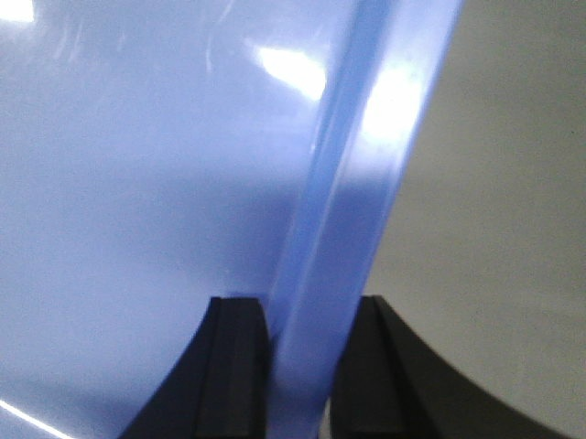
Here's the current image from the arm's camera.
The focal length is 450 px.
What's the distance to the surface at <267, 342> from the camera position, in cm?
10.0cm
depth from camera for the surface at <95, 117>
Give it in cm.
13.3cm
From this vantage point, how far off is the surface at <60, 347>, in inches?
5.7in
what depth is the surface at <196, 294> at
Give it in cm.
13.9cm
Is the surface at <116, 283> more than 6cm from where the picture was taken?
Yes
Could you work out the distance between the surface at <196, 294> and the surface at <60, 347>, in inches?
1.9in
